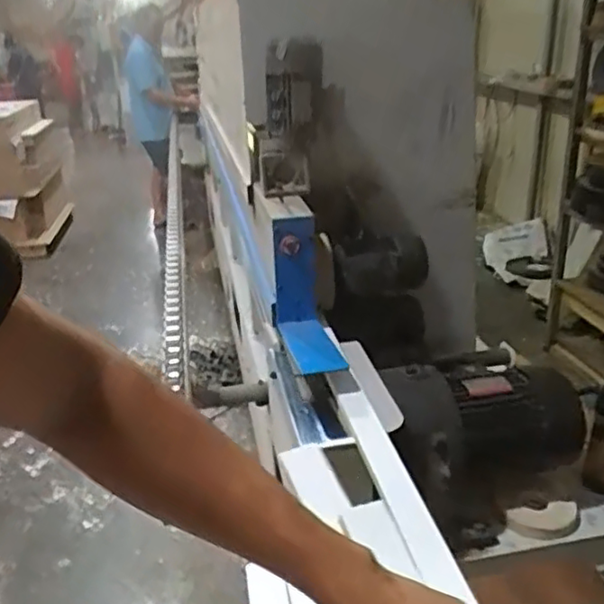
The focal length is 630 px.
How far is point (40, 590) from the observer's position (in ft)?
5.816

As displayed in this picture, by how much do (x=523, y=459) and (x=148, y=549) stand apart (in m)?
1.144

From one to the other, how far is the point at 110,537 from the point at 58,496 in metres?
0.265

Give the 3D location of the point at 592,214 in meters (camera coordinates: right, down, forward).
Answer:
(1.110, -0.336, 2.413)

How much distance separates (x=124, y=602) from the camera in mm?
1703

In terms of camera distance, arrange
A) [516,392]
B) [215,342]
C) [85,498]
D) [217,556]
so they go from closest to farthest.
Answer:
[516,392], [217,556], [85,498], [215,342]

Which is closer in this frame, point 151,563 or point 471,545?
point 471,545

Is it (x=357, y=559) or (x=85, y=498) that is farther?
(x=85, y=498)

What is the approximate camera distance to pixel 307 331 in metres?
1.174

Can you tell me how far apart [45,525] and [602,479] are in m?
1.570

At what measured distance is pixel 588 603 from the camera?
710 mm

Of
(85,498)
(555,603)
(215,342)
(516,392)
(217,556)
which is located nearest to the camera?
(555,603)

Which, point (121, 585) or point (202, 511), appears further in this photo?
point (121, 585)

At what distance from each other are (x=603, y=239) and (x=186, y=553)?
1.927 m

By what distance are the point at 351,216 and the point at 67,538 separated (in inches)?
50.77

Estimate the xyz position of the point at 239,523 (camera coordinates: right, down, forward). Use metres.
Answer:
(-0.046, 0.164, 0.468)

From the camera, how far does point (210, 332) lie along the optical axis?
9.600 ft

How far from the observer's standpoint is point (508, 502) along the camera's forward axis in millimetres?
1263

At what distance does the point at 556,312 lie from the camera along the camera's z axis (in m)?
2.620

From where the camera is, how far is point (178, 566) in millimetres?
1759

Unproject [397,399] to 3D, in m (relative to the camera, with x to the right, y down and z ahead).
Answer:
(0.164, 0.169, 1.090)

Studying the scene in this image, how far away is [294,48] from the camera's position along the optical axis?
1.315m

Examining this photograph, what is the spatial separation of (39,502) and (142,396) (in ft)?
5.869
